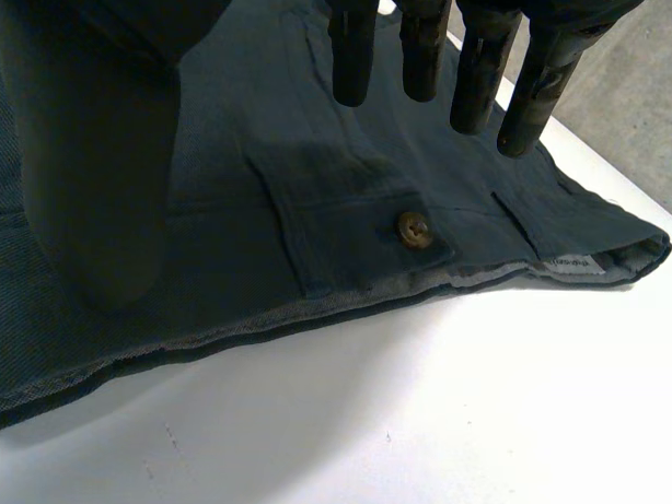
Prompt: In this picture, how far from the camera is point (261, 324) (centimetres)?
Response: 13.6 centimetres.

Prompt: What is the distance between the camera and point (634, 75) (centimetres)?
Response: 59.6 centimetres.

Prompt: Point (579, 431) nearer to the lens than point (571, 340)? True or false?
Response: True.

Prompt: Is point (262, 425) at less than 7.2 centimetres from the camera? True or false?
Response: False.

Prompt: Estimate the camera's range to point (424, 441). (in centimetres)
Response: 14.0 centimetres.

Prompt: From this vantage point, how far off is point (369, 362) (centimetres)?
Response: 15.2 centimetres.

